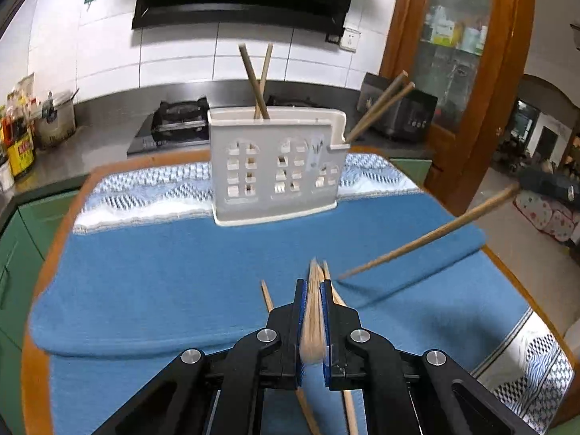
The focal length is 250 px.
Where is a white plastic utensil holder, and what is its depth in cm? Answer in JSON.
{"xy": [273, 170], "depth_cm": 29.7}
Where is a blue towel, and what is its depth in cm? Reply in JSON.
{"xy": [193, 278], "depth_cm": 24.3}
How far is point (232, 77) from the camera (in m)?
0.88
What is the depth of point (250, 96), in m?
0.95
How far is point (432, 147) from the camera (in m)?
0.96
